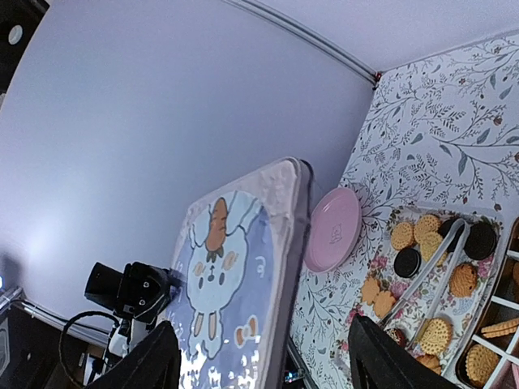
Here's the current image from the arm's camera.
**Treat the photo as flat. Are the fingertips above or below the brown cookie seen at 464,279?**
Below.

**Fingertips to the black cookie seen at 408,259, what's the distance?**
35cm.

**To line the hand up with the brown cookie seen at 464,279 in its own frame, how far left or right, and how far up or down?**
Right: 25cm, down: 12cm.

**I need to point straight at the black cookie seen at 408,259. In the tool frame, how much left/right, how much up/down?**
Right: 22cm, down: 16cm.

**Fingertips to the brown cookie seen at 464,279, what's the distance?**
31cm.

